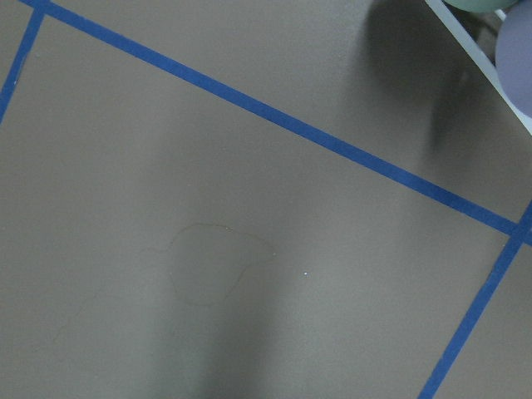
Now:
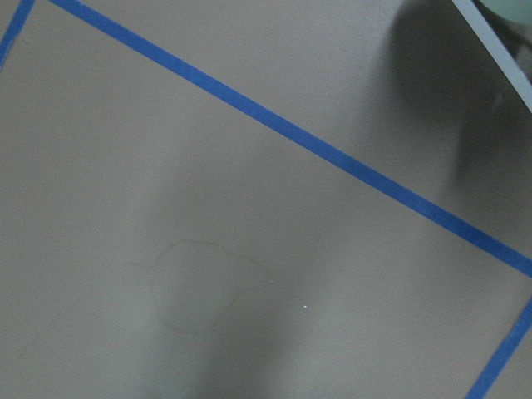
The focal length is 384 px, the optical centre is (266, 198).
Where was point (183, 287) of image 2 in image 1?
[197, 265]
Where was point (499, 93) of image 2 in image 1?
[463, 72]
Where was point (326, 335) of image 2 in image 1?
[326, 297]
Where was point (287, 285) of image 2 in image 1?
[289, 256]
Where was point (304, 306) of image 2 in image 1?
[305, 273]
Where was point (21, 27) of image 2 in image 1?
[31, 43]
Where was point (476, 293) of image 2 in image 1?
[455, 249]
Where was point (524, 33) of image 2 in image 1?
[483, 17]
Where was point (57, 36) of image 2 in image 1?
[65, 48]
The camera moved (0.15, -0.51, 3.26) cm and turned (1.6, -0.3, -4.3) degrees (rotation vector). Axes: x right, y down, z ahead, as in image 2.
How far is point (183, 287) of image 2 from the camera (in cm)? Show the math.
In image 1: (197, 265)
Lens distortion: small
Corrected for the turn = (197, 265) rotated by (-1.6, 0.3, 4.3) degrees = (193, 271)
Shift in y = 271 - 287 = -16 px
Pixels from centre = 271 - 198 = 73 px
Depth = (focal length · move down - pixels from centre · move ahead) / shift = (384 · (-0.51) - 73 · 3.26) / (-16) = (-195.84 - 237.98) / (-16) = -433.82 / (-16) = 27.1 cm
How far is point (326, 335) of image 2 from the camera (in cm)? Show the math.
In image 1: (326, 297)
Lens distortion: small
Corrected for the turn = (326, 297) rotated by (-1.6, 0.3, 4.3) degrees = (320, 313)
Shift in y = 313 - 335 = -22 px
Pixels from centre = 313 - 198 = 115 px
Depth = (focal length · move down - pixels from centre · move ahead) / shift = (384 · (-0.51) - 115 · 3.26) / (-22) = (-195.84 - 374.9) / (-22) = -570.74 / (-22) = 25.9 cm
